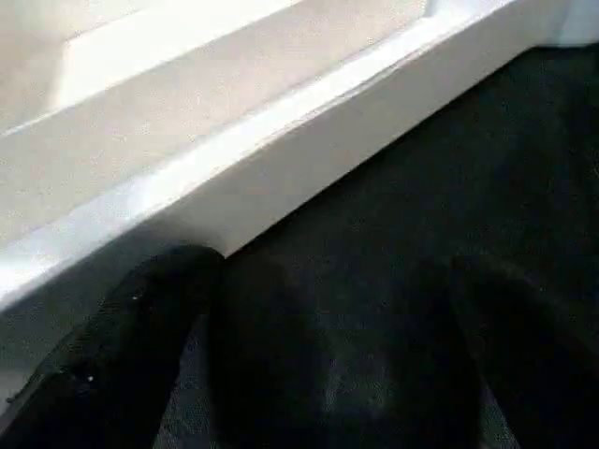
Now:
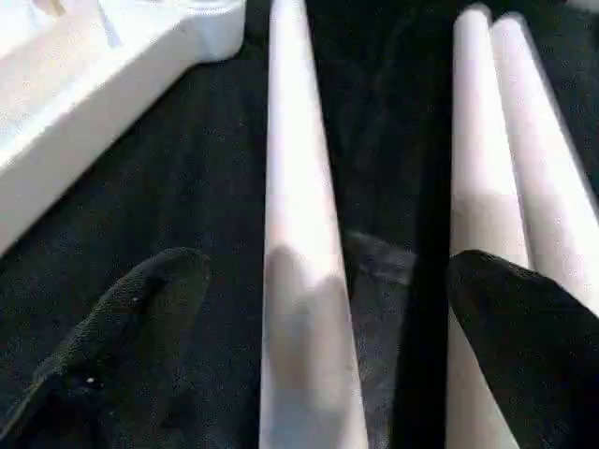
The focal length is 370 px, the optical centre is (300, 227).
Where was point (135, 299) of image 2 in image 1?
on the gripper
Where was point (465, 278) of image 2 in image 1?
on the gripper
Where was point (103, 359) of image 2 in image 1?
on the gripper
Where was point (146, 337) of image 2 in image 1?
on the gripper
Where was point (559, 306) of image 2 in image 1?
on the gripper
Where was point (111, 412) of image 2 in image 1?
on the gripper
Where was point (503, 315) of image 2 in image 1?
on the gripper
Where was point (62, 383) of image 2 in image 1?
on the gripper
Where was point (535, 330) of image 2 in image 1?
on the gripper
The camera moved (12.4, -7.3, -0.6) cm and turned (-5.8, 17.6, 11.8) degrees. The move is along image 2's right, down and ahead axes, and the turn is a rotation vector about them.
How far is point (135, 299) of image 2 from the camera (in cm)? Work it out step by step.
In image 1: it moves with the camera, so can't triangulate
Depth by eye ≈ 6.9 cm
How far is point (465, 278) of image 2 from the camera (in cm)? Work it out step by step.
In image 1: it moves with the camera, so can't triangulate
Depth by eye ≈ 8.6 cm
